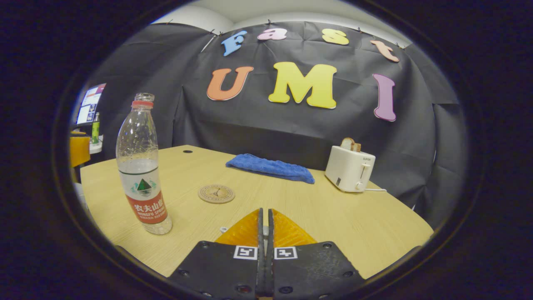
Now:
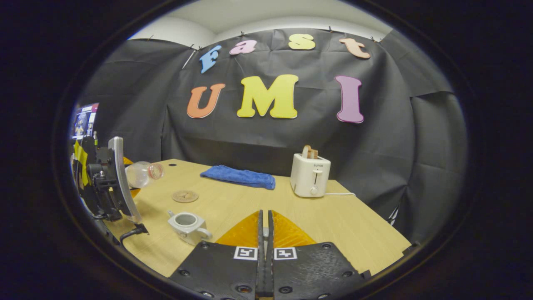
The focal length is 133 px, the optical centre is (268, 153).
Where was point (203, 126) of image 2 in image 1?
[227, 110]
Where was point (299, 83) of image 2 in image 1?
[337, 74]
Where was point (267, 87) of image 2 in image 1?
[304, 74]
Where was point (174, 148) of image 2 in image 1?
[188, 134]
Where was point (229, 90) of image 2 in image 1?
[258, 73]
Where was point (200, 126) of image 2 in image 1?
[223, 109]
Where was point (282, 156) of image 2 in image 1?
[317, 148]
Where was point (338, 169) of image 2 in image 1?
hidden
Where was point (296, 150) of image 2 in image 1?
[333, 142]
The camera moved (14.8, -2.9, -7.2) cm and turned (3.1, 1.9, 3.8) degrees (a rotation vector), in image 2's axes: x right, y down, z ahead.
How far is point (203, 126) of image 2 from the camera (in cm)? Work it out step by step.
Match in image 1: (227, 110)
Lens distortion: too large to triangulate
Depth ≈ 80.3 cm
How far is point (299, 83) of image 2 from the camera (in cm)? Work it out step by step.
Match in image 1: (337, 74)
Lens distortion: too large to triangulate
Depth ≈ 64.0 cm
